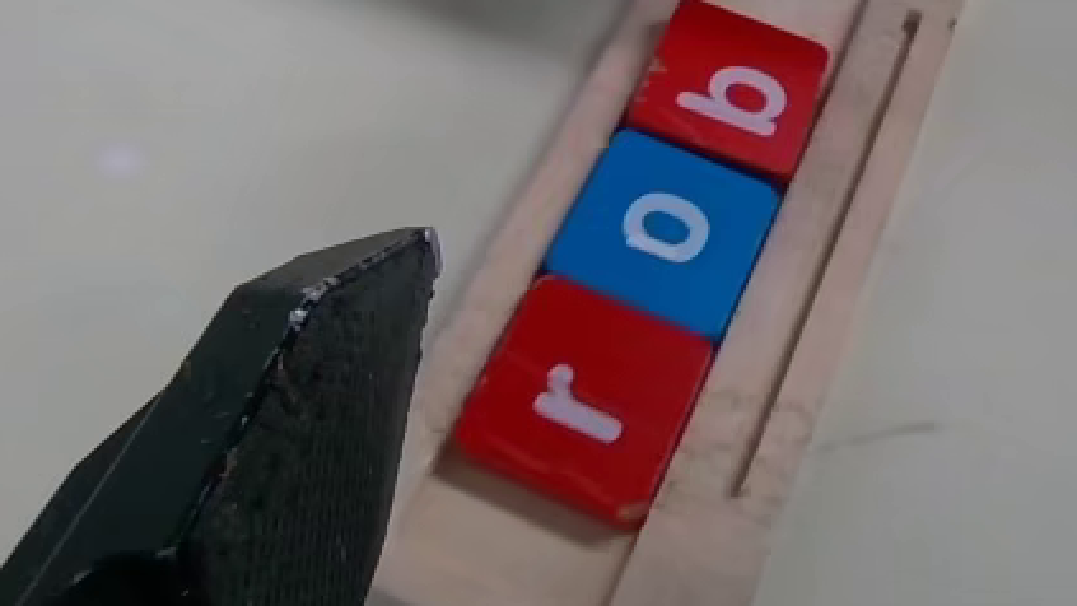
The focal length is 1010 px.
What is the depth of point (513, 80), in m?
0.185
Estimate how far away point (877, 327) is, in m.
0.168
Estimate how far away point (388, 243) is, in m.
0.093
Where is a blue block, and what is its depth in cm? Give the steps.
Pixel: (665, 227)
Edges: (579, 194), (750, 266)
Span in the image = √((750 - 579)² + (266 - 194)²) = 186 px
Physical span ≈ 3.1 cm
Distance from the camera = focal length · physical span / span in the image = 1010 · 3.1 / 186 = 16.8 cm
